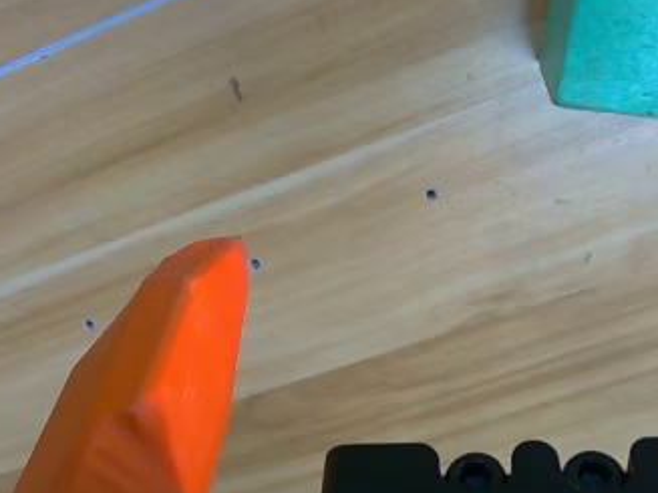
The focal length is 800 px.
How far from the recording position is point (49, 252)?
11.50 inches

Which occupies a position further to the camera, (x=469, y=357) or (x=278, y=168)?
(x=469, y=357)

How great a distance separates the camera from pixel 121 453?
0.099 meters

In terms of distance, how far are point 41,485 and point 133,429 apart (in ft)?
0.043

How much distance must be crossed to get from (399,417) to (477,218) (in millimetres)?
92

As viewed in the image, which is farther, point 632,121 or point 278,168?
point 278,168

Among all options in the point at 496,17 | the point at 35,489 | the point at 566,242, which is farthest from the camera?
the point at 566,242

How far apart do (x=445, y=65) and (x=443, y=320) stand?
0.312 ft

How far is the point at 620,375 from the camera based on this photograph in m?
0.287

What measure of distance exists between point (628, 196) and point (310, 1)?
0.119 meters

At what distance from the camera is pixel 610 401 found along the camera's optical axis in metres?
0.294

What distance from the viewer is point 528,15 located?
22.7cm

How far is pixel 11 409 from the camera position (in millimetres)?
332

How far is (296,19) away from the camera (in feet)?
0.780

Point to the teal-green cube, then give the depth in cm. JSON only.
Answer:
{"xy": [640, 23], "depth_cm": 18.4}

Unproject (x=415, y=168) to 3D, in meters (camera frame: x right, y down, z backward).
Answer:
(0.028, -0.026, -0.257)

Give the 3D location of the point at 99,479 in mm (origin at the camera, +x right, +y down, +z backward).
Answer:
(-25, 26, -94)

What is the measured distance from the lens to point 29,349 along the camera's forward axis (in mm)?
315
